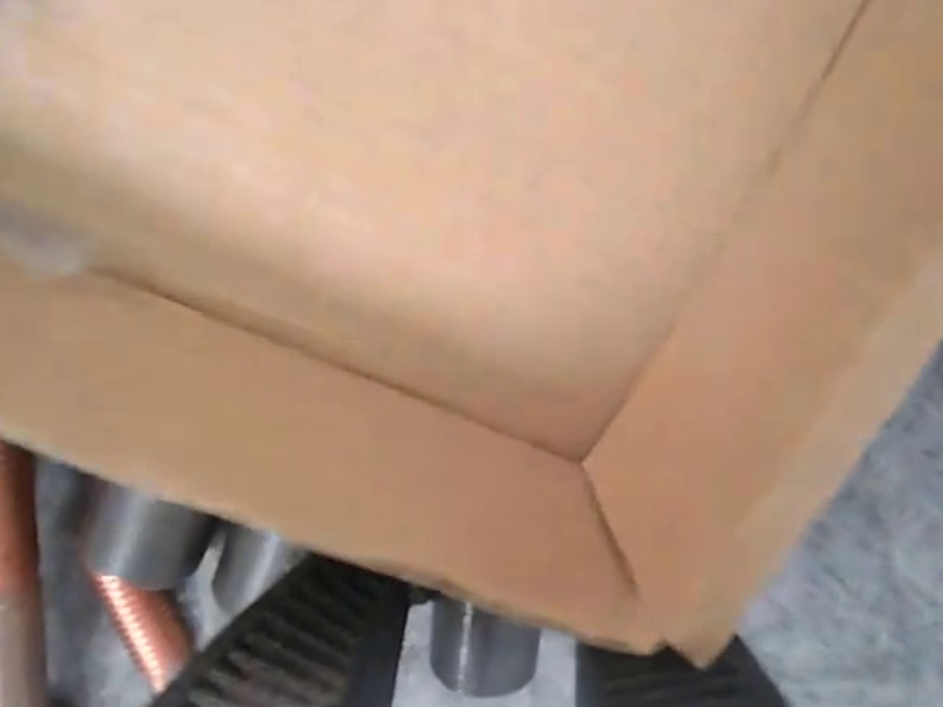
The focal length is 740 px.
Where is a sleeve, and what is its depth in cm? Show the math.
Position in the image: (483, 657)
Opposite edges: (430, 637), (535, 671)
Size in the image = √((535 - 430)² + (671 - 637)²) = 110 px
True size ≈ 1.8 cm
Depth = focal length · true size / size in the image = 740 · 1.8 / 110 = 12.1 cm
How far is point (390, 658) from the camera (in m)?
0.10
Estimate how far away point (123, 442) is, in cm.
7.4
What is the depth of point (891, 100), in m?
0.08
